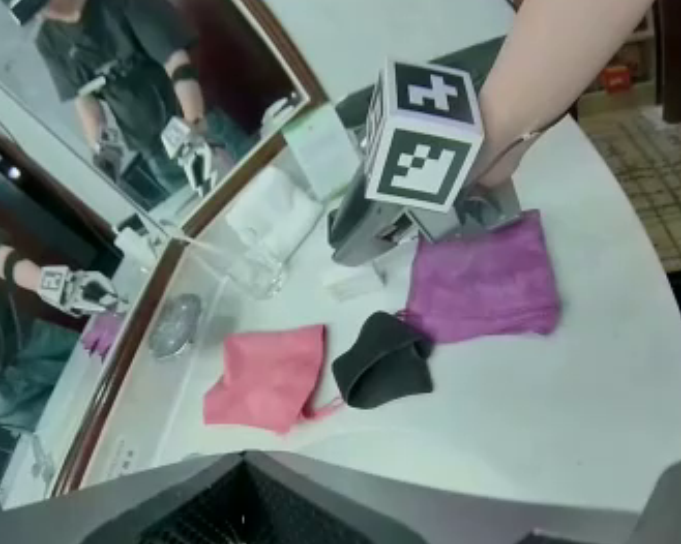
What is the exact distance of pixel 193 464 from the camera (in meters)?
0.083

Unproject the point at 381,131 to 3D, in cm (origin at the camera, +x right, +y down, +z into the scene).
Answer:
(2.9, -8.8, 19.7)

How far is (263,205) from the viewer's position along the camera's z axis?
1.625 ft

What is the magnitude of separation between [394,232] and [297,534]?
10.05 inches

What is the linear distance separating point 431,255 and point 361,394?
0.176 metres

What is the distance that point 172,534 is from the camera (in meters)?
0.053

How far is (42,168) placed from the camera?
0.669m

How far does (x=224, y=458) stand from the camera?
8.9 cm

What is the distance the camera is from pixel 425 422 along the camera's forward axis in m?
0.274

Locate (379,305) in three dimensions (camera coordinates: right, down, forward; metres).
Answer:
(0.047, 0.038, 0.377)

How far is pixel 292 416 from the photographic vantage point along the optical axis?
298 mm

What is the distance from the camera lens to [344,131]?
48.5 centimetres

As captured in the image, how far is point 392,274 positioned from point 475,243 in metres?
0.102

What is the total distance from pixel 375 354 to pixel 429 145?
7.08 inches

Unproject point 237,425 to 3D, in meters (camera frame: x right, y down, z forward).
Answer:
(-0.120, 0.192, 0.345)

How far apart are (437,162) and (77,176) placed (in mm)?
1005

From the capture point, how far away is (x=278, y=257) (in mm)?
493

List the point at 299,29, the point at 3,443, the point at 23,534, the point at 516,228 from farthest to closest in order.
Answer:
1. the point at 3,443
2. the point at 299,29
3. the point at 516,228
4. the point at 23,534

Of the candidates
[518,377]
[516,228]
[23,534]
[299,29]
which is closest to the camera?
[23,534]

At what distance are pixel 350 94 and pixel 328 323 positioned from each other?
16.60 inches

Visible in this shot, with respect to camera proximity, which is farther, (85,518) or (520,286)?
(520,286)

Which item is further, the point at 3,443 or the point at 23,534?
the point at 3,443

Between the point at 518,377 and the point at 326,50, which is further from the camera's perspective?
the point at 326,50
